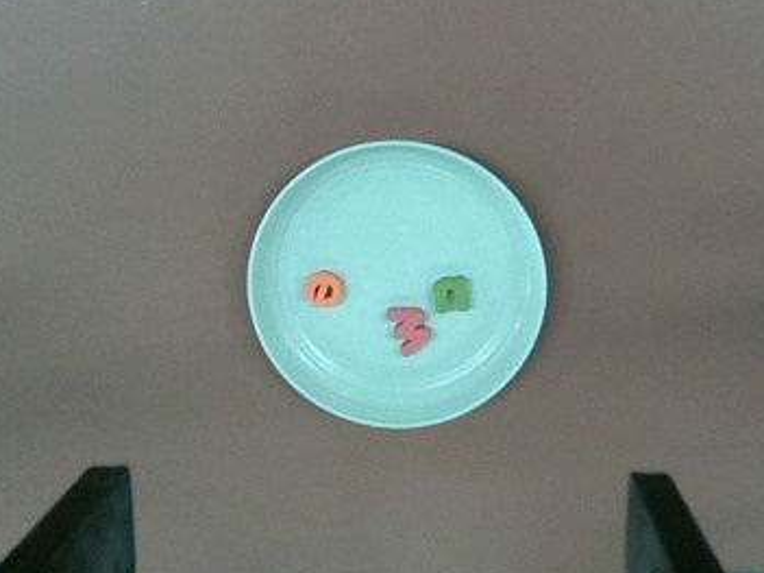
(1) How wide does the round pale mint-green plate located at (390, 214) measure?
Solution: 197 millimetres
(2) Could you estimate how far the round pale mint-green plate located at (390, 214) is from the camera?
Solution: 569 millimetres
